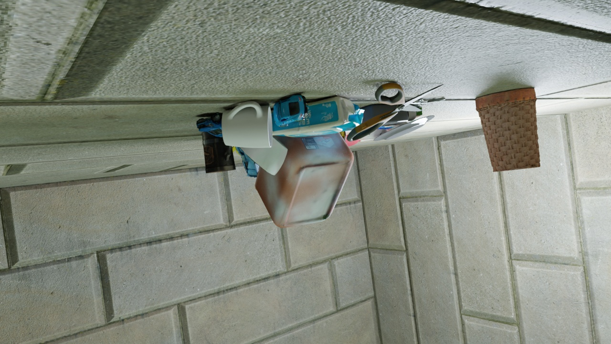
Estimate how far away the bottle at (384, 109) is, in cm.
112.8
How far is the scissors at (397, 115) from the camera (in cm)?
89.0
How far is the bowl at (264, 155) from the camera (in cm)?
97.6
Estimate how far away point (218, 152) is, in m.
1.12
